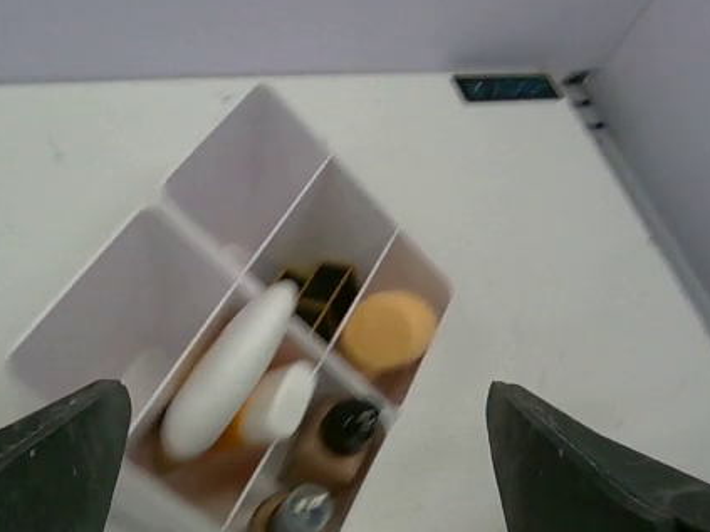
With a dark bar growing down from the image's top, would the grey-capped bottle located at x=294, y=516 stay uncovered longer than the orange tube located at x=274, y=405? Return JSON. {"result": "yes"}
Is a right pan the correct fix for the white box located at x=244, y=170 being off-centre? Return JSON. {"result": "no"}
